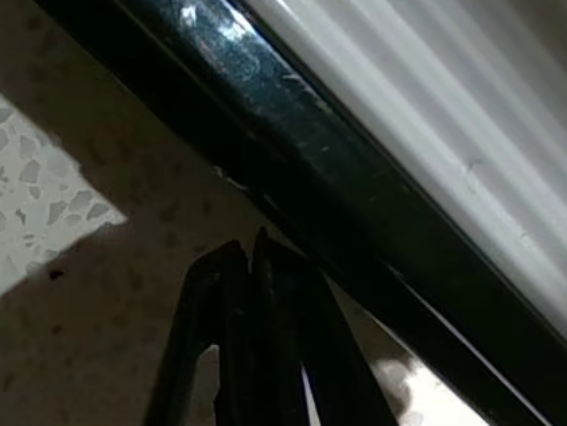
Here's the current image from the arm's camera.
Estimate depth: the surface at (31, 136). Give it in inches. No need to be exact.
6
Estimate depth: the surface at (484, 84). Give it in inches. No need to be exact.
4
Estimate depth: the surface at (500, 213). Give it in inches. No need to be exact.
4
